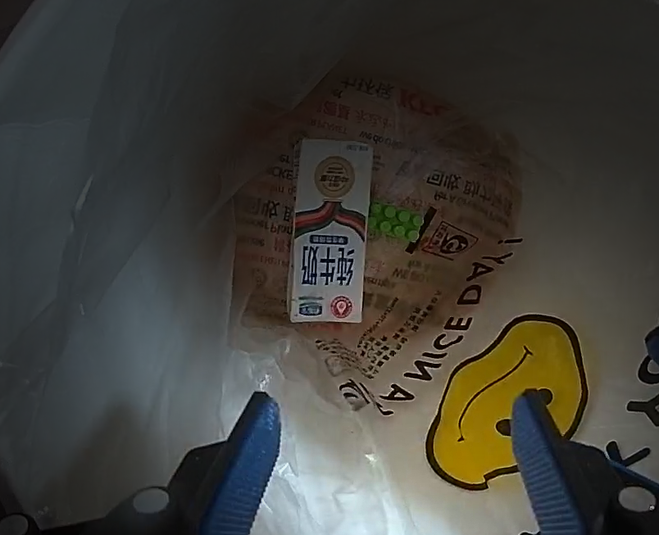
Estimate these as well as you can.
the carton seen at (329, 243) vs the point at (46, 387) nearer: the point at (46, 387)
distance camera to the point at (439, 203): 35.4 centimeters
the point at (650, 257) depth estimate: 19.9 centimeters
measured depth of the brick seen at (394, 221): 35.3 centimeters
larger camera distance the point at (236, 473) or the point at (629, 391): the point at (629, 391)
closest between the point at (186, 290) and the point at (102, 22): the point at (102, 22)
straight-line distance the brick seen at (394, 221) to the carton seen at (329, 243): 5.9 centimeters
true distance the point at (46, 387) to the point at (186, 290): 12.1 centimeters
